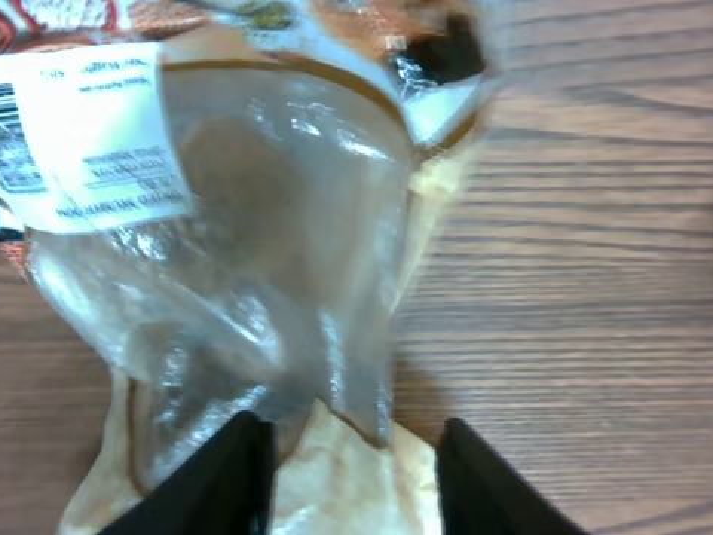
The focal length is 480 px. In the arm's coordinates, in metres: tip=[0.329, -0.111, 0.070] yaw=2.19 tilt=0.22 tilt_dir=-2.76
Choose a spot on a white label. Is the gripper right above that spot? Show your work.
White label: at (54, 113)
Where the gripper would land: (341, 377)
Gap right in the picture ≈ -0.062 m
Gap up in the picture ≈ 0.063 m
Picture right, in the arm's axes = (cos(yaw), sin(yaw)) = (cos(2.19), sin(2.19)) = (-0.580, 0.814)
Picture up, in the arm's axes = (-sin(yaw), cos(yaw)) = (-0.814, -0.580)
Move = gap right × picture right + gap up × picture up = -0.062 × (-0.580, 0.814) + 0.063 × (-0.814, -0.580) = (-0.015, -0.087) m
Target = tip + move = (0.329, -0.111) + (-0.015, -0.087) = (0.314, -0.198) m
Distance to move = √((-0.015)² + (-0.087)²) = 0.088 m
Lined up (within 0.02 m)? 0.088 ≥ 0.02, so no
